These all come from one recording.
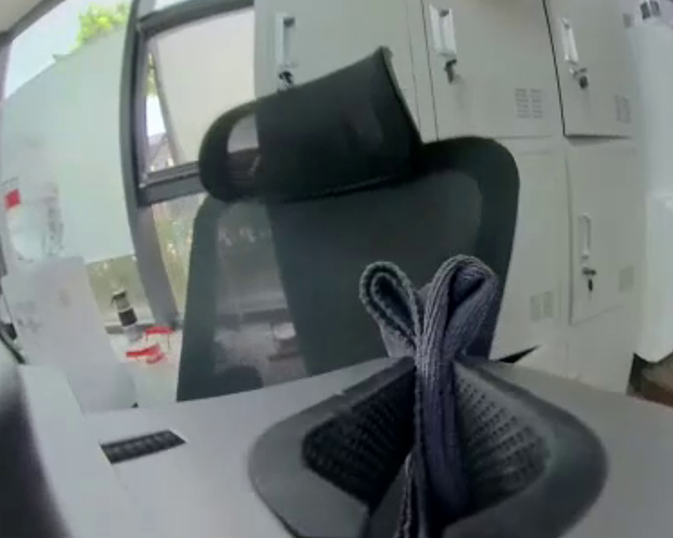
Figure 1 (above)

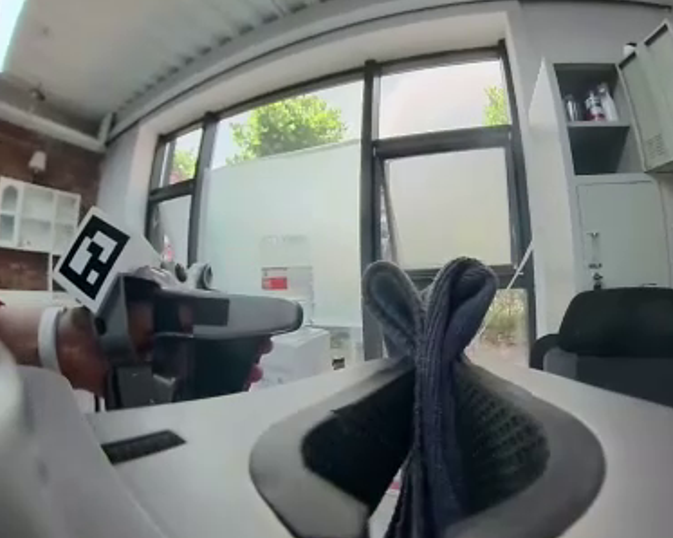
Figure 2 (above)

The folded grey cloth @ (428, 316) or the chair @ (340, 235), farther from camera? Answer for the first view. chair
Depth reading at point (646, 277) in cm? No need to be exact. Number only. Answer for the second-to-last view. 45
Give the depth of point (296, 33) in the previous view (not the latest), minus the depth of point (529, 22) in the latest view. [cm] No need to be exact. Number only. -50
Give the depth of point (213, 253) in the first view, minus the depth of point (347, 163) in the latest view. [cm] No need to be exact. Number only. -135
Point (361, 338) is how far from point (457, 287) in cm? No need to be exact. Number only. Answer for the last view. 178
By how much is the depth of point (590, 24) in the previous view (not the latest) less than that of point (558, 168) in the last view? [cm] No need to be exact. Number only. 34
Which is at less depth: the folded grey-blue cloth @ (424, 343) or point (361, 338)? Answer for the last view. folded grey-blue cloth @ (424, 343)
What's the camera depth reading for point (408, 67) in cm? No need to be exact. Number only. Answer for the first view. 41
